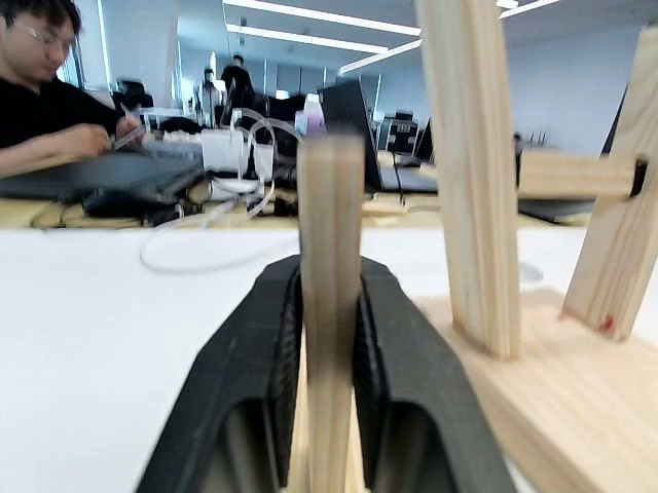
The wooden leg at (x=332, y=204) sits 6.6cm from the camera.
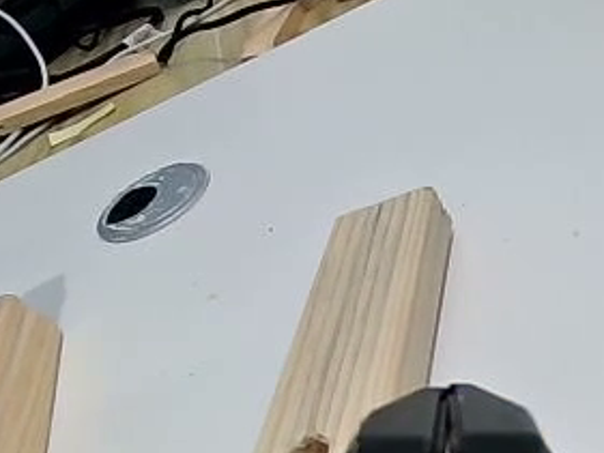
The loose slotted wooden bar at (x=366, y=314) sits 17.9cm from the camera.
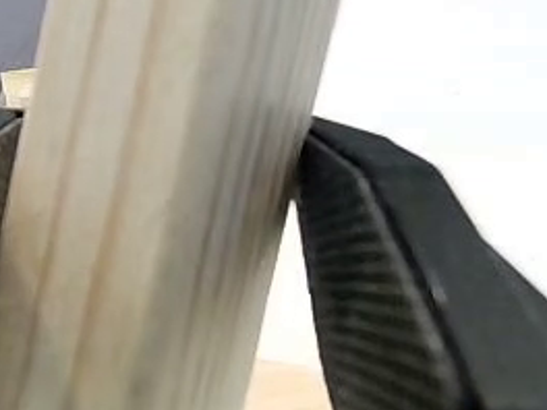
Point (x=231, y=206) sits 7.5cm from the camera.
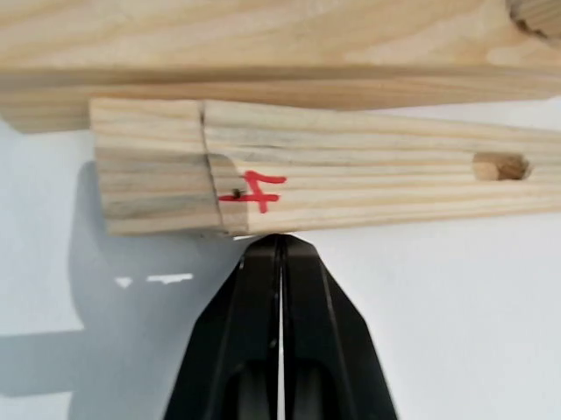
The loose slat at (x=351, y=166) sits 9.3cm from the camera.
